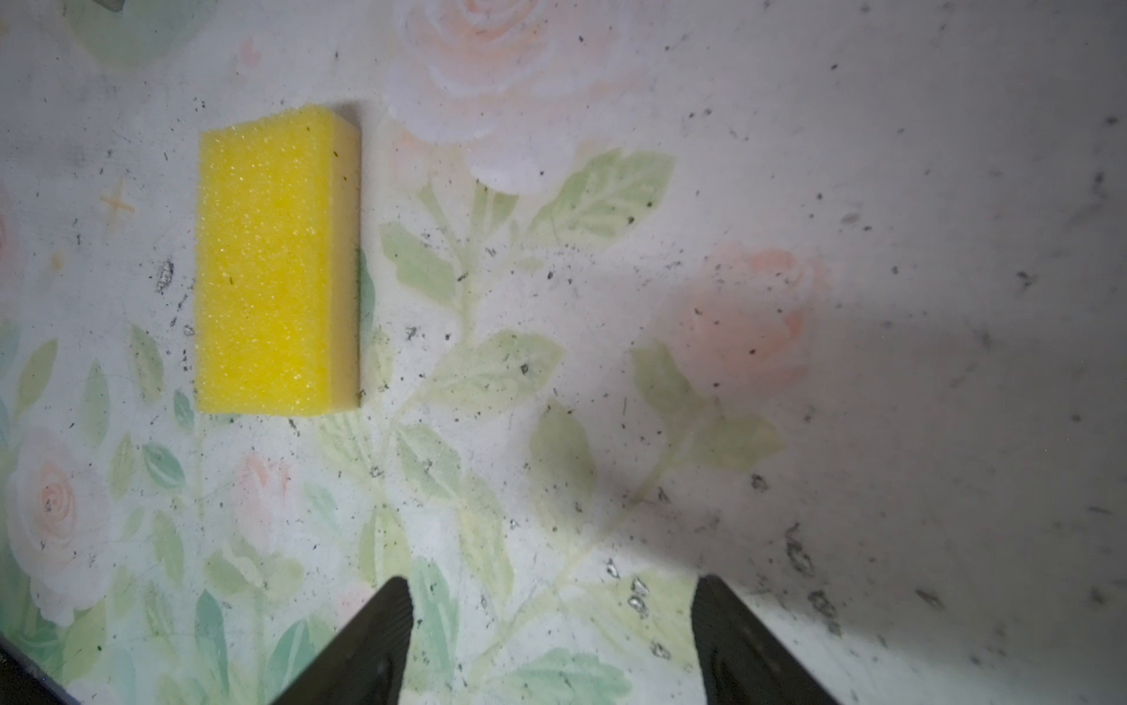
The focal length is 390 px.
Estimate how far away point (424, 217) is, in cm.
16.3
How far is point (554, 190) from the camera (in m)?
0.145
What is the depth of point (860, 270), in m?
0.116
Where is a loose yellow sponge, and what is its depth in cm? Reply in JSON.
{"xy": [277, 262], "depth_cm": 15.8}
